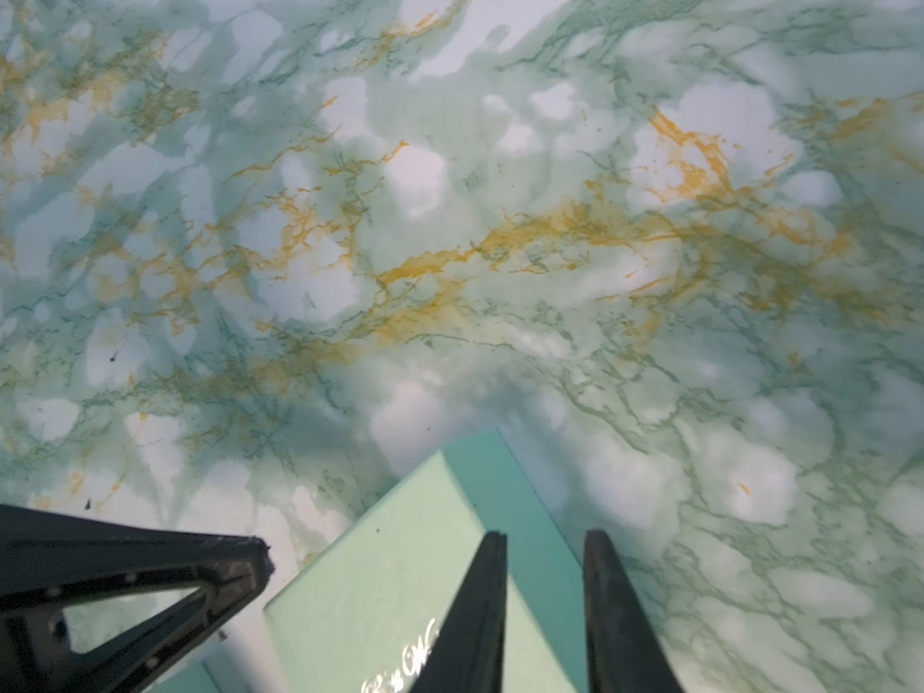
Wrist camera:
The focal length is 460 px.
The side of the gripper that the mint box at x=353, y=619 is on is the left.
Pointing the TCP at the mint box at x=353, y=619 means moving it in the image down.
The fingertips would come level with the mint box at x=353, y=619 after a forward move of 20mm.
